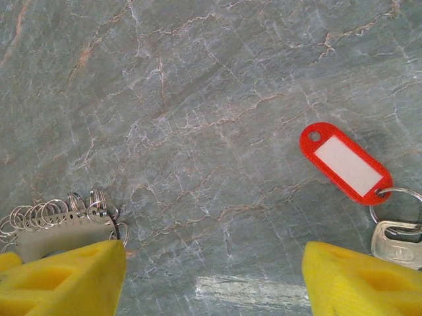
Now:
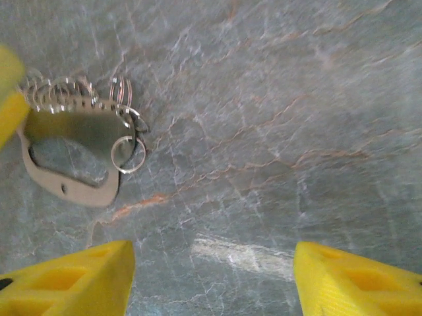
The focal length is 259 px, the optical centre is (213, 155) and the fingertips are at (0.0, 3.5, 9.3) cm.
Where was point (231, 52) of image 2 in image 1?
[167, 138]
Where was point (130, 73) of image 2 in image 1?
[99, 155]
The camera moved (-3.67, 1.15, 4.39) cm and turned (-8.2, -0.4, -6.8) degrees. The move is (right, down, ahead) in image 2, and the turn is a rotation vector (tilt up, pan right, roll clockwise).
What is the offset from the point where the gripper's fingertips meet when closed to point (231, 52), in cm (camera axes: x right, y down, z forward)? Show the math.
In image 1: (167, 138)
Lens distortion: small
With the camera's turn undone = (167, 138) rotated by (8.2, 0.4, 6.8) degrees = (173, 95)
Disparity in x = 173 - 231 = -58 px
Pixels from centre = 173 - 213 = -40 px
Depth = (focal length * move right - pixels from centre * move ahead) / disparity = (259 * (-3.67) - (-40) * 4.39) / (-58) = (-950.53 - (-175.6)) / (-58) = -774.93 / (-58) = 13.4 cm
Right of the camera = (x - centre x) * depth / focal length = (231 - 213) * 13.4 / 259 = 0.9 cm
Down from the camera = (y - centre y) * depth / focal length = (52 - 155) * 13.4 / 259 = -5.3 cm
From the fingertips = (right, down, depth) - fingertips = (0.9, -5.3, 13.4) - (0.0, 3.5, 9.3) = (0.9, -8.8, 4.1) cm
Would closing now pinch that exact spot? no
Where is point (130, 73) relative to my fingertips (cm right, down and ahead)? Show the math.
In image 1: (99, 155)
Lens distortion: small
With the camera's turn undone = (99, 155) rotated by (8.2, 0.4, 6.8) degrees = (103, 104)
Disparity in y = 104 - 73 = 31 px
Pixels from centre = 104 - 155 = -51 px
Depth = (focal length * move down - pixels from centre * move ahead) / disparity = (259 * 1.15 - (-51) * 4.39) / 31 = (297.85 - (-223.89)) / 31 = 521.74 / 31 = 16.8 cm
Right of the camera = (x - centre x) * depth / focal length = (130 - 213) * 16.8 / 259 = -5.4 cm
Down from the camera = (y - centre y) * depth / focal length = (73 - 155) * 16.8 / 259 = -5.3 cm
From the fingertips = (right, down, depth) - fingertips = (-5.4, -5.3, 16.8) - (0.0, 3.5, 9.3) = (-5.4, -8.8, 7.5) cm
Would closing now pinch that exact spot? no
